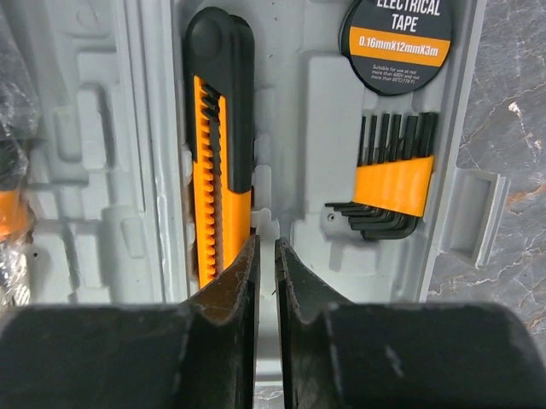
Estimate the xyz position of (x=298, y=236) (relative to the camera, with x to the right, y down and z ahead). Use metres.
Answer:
(0.013, 0.015, 0.160)

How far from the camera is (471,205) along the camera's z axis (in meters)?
0.14

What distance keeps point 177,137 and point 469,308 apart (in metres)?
0.12

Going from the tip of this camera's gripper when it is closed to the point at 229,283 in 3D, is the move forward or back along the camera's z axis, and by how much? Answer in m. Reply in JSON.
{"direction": "back", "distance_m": 0.056}

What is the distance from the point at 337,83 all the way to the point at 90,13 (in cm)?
10.4

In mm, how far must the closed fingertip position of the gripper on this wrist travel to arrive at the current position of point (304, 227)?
21

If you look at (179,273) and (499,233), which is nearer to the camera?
(179,273)

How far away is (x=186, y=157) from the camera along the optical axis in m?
0.14

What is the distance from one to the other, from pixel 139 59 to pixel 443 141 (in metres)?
0.13

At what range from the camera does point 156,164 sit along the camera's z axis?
0.453ft

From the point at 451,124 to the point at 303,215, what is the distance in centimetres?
7.6

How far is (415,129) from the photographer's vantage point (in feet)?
0.49

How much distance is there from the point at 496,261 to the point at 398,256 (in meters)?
0.06

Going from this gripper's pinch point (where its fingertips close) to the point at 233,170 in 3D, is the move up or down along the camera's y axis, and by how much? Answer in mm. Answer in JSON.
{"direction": "up", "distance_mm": 32}

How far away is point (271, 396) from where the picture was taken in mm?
213

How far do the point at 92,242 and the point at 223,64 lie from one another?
0.10 m

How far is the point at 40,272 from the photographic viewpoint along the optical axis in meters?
0.15

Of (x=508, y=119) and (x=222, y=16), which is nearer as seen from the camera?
(x=222, y=16)

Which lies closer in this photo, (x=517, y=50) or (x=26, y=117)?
(x=26, y=117)

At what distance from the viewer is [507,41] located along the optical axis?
15.4 cm

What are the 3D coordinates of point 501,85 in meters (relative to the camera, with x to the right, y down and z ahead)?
(0.111, -0.058, 0.160)

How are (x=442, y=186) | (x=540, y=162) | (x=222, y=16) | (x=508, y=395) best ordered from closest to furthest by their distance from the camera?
1. (x=508, y=395)
2. (x=222, y=16)
3. (x=442, y=186)
4. (x=540, y=162)

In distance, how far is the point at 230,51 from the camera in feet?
0.42

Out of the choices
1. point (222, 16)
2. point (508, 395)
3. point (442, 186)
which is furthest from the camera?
point (442, 186)

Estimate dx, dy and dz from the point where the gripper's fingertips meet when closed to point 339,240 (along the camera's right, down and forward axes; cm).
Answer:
(3.6, 0.0, 1.4)

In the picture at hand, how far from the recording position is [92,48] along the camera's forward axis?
0.14 metres

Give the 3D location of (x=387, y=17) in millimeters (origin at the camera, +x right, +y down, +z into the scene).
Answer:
(46, -74, 130)
